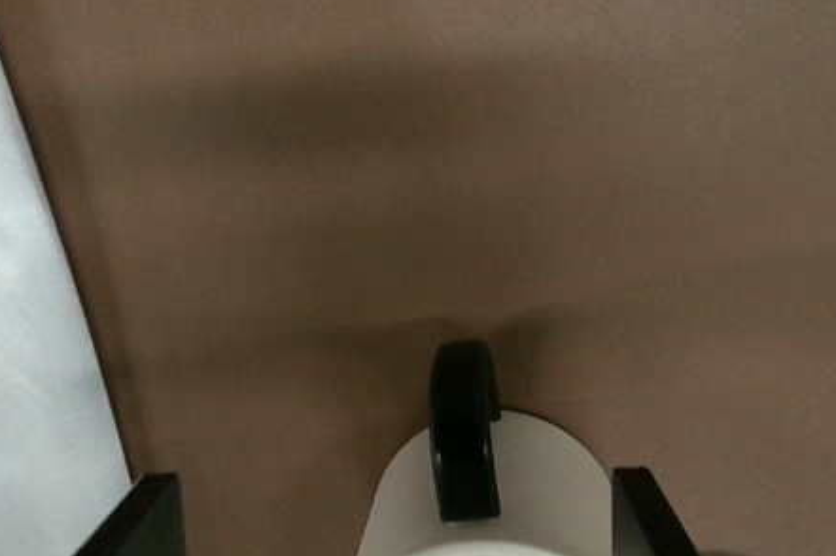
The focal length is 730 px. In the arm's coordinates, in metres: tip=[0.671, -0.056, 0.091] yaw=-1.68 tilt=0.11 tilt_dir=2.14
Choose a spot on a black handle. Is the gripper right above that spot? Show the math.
Black handle: pixel (466, 428)
Where the gripper would land: (420, 398)
Error right in the picture ≈ 0.013 m
Error up in the picture ≈ -0.003 m
Picture right, in the arm's axes = (cos(yaw), sin(yaw)) = (cos(-1.68), sin(-1.68)) = (-0.109, -0.994)
Picture up, in the arm's axes = (-sin(yaw), cos(yaw)) = (0.994, -0.109)
Move = error right * picture right + error up * picture up = 0.013 * (-0.109, -0.994) + (-0.003) * (0.994, -0.109) = (-0.004, -0.013) m
New position = tip + move = (0.671, -0.056) + (-0.004, -0.013) = (0.667, -0.069) m
Length of the move = sqrt((-0.004)^2 + (-0.013)^2) = 0.014 m
Lined up (within 0.02 m)? 0.014 < 0.02, so yes
